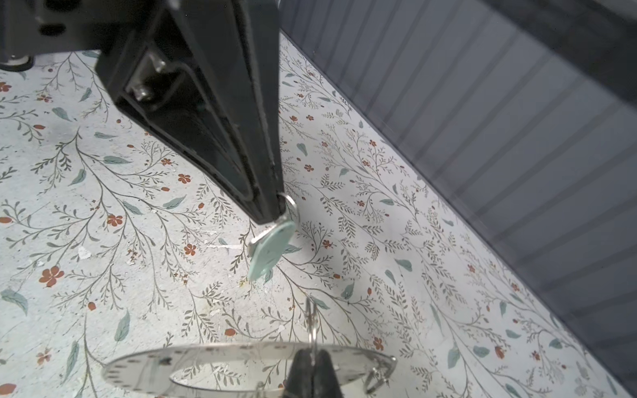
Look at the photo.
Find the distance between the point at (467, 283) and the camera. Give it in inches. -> 17.9 inches
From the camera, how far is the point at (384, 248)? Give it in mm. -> 435 millimeters
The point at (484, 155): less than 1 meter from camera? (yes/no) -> yes
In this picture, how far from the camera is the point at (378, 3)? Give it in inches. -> 23.7 inches
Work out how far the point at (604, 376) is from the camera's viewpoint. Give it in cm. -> 44.4 centimeters
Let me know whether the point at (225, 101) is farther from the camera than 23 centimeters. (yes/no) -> no
